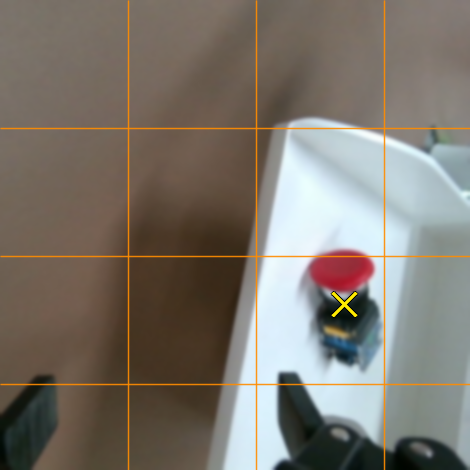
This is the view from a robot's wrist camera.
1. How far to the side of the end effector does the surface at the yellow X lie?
To be in line with the surface at the yellow X, the fingertips should slide 12.0 cm to the right.
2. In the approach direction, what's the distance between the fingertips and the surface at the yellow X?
The along-axis distance from the fingertips to the surface at the yellow X works out to 11.1 cm.
